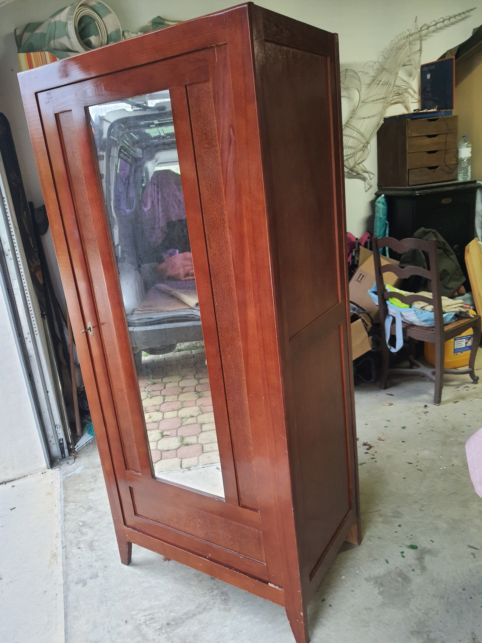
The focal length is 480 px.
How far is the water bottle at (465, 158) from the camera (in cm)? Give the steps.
Edges: (464, 135), (464, 181)
True span ≈ 32.2 cm
Span in the image = 181 - 135 = 46 px
Depth = focal length * true span / span in the image = 480 * 32.2 / 46 = 336.0 cm
